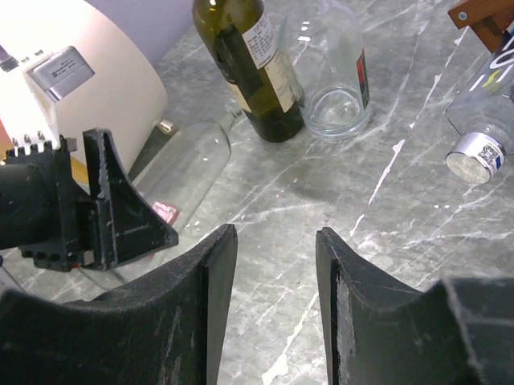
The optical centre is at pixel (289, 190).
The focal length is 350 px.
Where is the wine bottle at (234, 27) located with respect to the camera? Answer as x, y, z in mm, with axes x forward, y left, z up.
(340, 54, 160)
